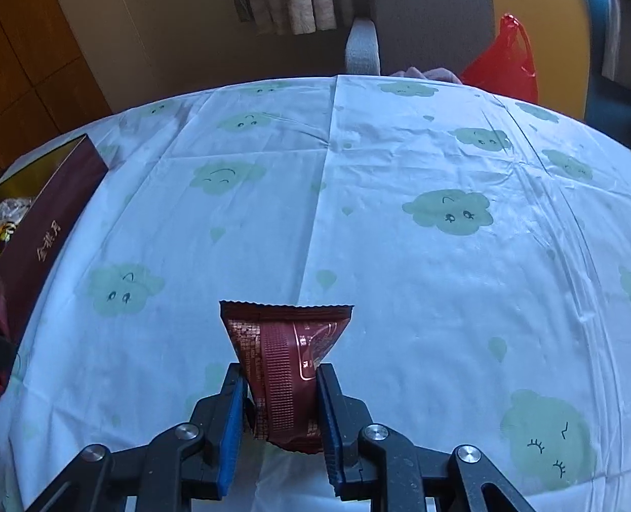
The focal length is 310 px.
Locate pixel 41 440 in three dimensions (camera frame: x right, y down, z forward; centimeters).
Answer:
(-16.2, 10.7, 10.5)

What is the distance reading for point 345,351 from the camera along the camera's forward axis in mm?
144

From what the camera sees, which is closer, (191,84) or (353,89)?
(353,89)

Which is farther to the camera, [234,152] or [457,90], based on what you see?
[457,90]

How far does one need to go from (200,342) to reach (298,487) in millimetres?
90

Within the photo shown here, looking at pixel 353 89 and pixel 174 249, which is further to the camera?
pixel 353 89

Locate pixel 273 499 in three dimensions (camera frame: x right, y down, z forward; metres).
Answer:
(-0.015, 0.101, 0.099)

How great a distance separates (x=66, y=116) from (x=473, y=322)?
1.86 meters

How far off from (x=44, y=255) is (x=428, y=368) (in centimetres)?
29.9

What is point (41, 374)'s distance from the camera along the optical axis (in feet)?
0.43

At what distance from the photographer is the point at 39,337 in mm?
144

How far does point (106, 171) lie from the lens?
290 mm

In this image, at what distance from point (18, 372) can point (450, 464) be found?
27.0 centimetres

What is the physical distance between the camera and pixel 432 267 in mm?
172

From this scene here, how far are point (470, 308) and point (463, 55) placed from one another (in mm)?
963

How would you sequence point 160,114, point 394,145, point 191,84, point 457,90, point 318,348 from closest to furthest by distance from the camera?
point 318,348
point 394,145
point 457,90
point 160,114
point 191,84

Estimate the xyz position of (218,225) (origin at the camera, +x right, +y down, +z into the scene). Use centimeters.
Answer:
(-6.8, -2.2, 21.1)

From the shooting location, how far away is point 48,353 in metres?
0.14

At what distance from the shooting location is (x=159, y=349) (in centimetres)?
15.1

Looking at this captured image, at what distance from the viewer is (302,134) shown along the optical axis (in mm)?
276

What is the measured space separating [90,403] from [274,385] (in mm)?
123

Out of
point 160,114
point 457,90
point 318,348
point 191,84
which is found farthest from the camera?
point 191,84

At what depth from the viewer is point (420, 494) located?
0.169 feet
